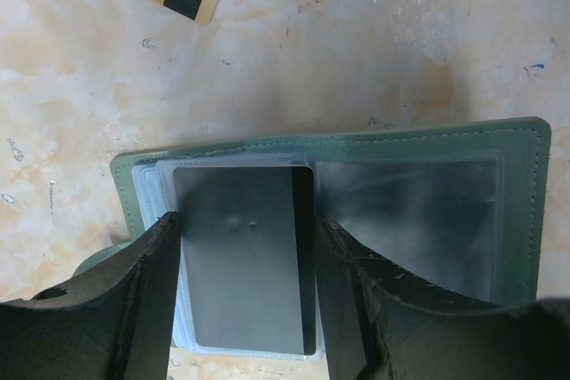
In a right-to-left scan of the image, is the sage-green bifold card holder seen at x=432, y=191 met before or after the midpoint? before
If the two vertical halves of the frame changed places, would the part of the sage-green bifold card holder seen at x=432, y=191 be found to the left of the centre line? yes
